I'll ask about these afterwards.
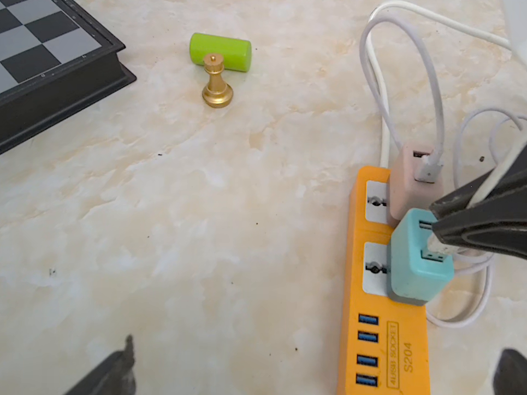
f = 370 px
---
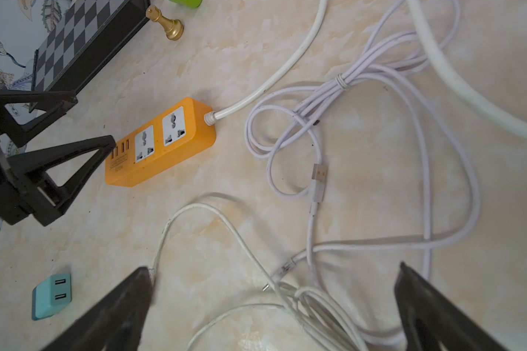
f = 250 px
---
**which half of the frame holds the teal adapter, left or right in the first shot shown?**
right

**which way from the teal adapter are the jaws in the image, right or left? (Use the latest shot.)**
right

